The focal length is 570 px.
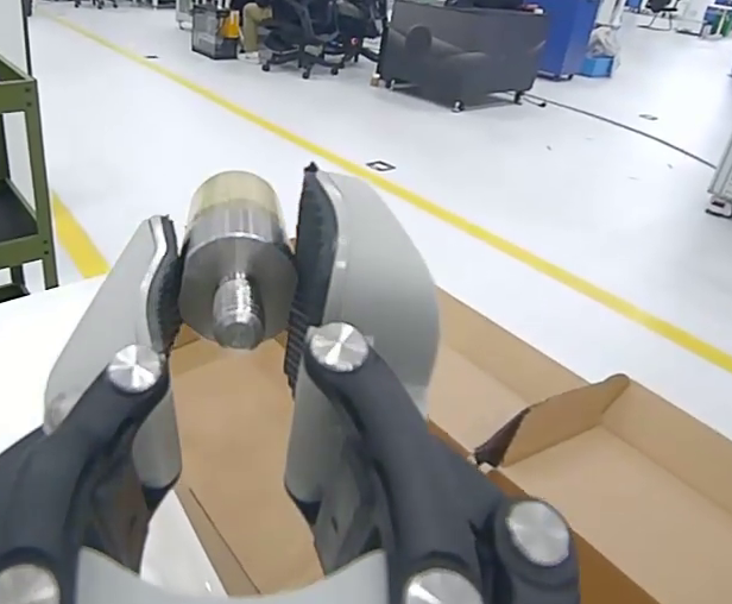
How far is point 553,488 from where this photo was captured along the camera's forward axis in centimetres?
50.3

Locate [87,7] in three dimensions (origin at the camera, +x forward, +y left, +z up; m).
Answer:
(5.241, 2.943, 3.095)

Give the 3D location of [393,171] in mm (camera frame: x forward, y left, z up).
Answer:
(2797, -115, 636)

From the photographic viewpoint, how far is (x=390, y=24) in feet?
13.201

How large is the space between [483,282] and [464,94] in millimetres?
2222

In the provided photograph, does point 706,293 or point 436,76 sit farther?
point 436,76

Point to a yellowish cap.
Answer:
(228,278)

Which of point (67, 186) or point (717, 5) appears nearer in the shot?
point (67, 186)

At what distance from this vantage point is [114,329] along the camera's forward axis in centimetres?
9.2

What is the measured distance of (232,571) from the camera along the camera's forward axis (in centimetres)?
45.2

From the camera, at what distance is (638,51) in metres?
6.046

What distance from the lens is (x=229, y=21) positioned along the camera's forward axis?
4232 mm

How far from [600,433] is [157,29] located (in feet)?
18.590

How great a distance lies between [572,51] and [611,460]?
4821 millimetres

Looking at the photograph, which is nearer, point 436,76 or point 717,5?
point 436,76

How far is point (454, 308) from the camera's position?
78.1 cm

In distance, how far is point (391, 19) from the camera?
3994 millimetres

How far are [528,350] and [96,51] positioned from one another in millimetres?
4527
